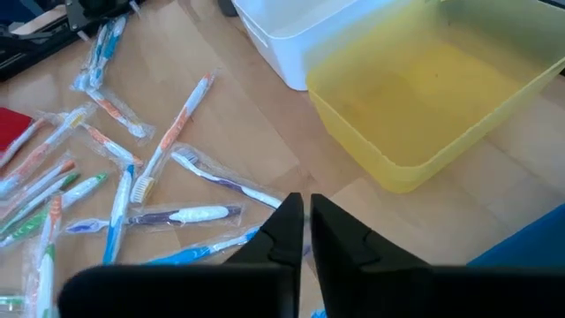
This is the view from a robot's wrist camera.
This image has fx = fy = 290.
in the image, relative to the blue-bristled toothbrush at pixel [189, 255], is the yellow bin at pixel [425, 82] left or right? right
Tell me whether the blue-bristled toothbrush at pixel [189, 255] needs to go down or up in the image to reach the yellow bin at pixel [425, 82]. up
